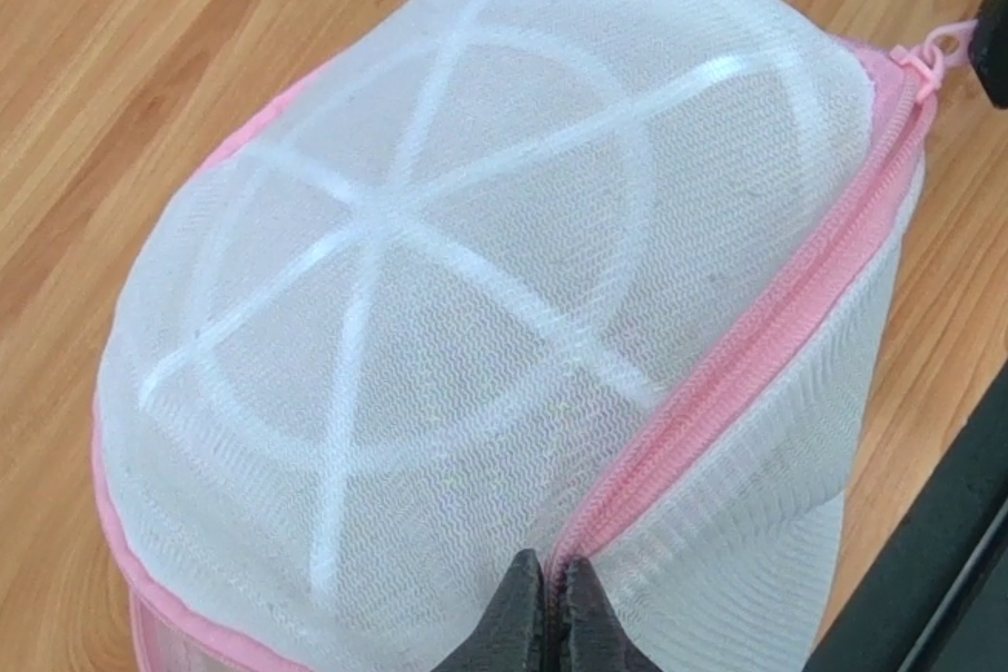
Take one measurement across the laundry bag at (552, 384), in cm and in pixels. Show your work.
Physical span ≈ 13.8 cm
Endpoints: (129, 281), (853, 458)
Span in pixels = √((853 - 129)² + (458 - 281)²) = 745 px
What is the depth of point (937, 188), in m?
0.303
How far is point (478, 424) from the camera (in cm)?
15.5
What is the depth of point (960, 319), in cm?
29.7
